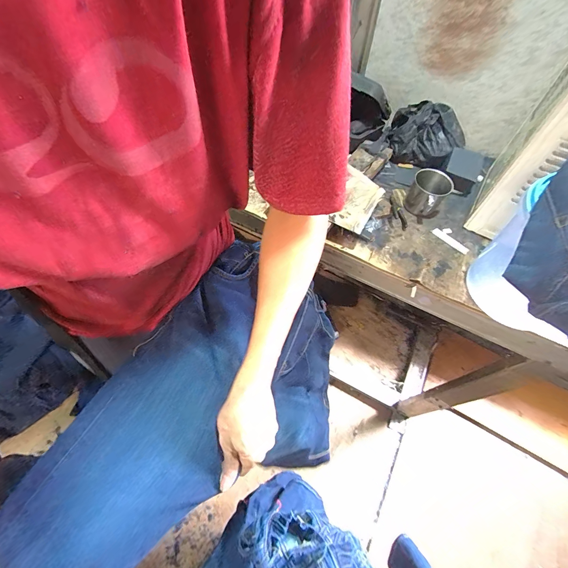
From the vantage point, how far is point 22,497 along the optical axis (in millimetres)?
328

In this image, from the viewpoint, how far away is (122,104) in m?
0.18

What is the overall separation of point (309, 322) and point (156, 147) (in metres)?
0.33

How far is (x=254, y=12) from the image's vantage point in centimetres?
16.9

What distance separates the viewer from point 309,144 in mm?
248

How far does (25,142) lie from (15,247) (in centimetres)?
10.9

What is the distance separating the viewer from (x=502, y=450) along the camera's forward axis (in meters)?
1.16

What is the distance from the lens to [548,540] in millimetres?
1039

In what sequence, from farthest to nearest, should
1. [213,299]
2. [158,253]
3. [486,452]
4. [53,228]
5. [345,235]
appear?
[486,452]
[345,235]
[213,299]
[158,253]
[53,228]

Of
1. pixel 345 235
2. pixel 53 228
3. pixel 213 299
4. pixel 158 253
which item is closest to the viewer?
pixel 53 228

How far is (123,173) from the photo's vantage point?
22.4 cm

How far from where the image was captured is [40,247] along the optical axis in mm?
250

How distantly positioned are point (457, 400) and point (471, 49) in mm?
978

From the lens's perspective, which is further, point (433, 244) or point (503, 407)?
point (503, 407)

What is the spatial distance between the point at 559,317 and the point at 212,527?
124.0 cm

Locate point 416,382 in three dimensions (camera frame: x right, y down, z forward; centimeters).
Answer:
(57.8, 43.1, 122.4)

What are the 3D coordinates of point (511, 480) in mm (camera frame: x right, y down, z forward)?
(913, 789, 1125)

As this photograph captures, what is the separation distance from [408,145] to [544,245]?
0.47 meters

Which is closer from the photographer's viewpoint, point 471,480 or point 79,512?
point 79,512

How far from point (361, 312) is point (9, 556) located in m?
1.32

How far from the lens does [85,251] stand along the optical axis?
0.27 metres

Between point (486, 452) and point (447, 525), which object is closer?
point (447, 525)

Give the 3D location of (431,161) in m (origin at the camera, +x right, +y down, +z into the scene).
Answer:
(0.382, -0.316, 0.724)
